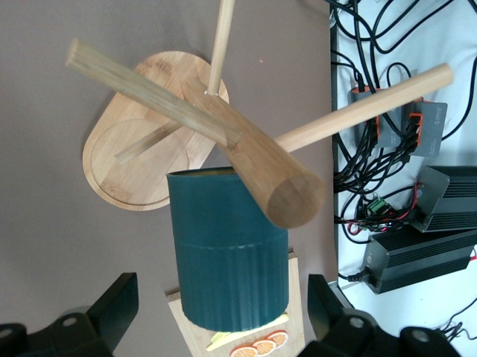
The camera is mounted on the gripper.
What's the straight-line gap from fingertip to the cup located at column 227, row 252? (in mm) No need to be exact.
About 23 millimeters.
